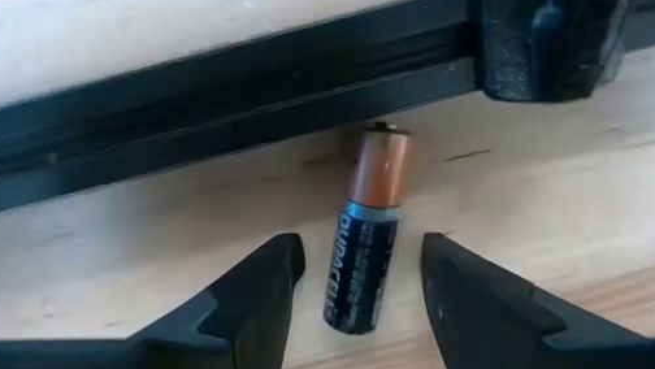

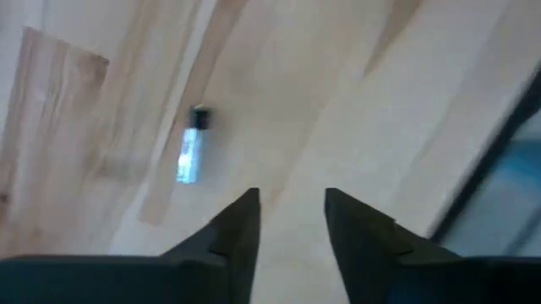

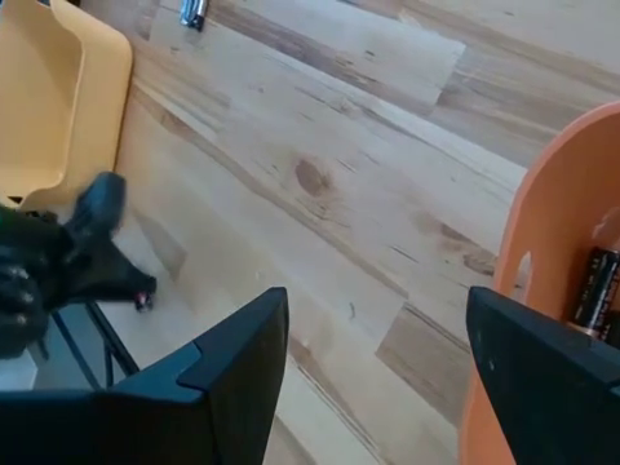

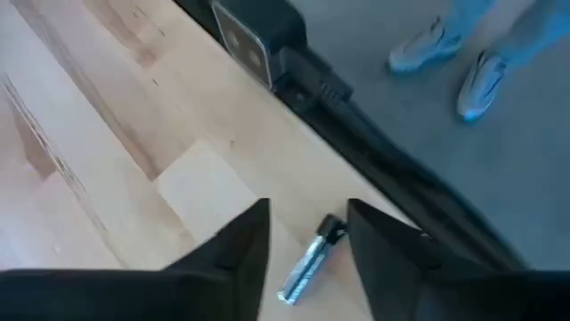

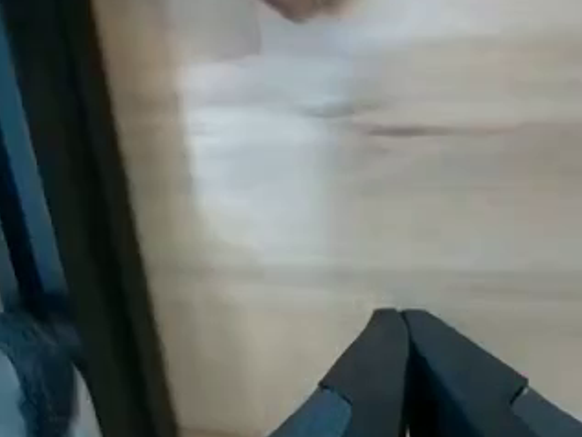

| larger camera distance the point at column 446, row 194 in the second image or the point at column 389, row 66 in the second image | The point at column 446, row 194 in the second image. |
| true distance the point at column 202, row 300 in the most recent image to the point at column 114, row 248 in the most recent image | 0.021 meters. |
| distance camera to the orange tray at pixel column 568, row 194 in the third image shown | 0.143 meters. |
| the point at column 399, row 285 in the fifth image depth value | 0.107 meters. |
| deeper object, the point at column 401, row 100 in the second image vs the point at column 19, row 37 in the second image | The point at column 401, row 100 in the second image. |
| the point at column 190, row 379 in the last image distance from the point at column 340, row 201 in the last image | 0.059 meters. |
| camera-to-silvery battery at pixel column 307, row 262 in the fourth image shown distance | 0.154 meters. |
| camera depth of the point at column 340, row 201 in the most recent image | 0.107 meters. |
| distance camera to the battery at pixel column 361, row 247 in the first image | 0.098 meters. |
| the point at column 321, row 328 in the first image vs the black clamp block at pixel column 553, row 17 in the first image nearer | The black clamp block at pixel column 553, row 17 in the first image. |
